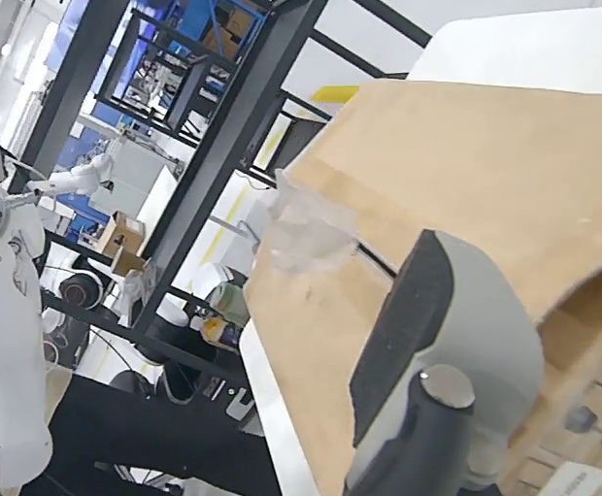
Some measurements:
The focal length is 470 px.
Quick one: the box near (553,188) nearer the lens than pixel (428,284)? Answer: no
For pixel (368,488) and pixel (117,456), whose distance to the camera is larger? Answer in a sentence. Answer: Pixel (117,456) sits farther back.
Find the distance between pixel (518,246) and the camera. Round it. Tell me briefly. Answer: About 22 cm from the camera.
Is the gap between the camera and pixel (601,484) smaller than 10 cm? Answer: no
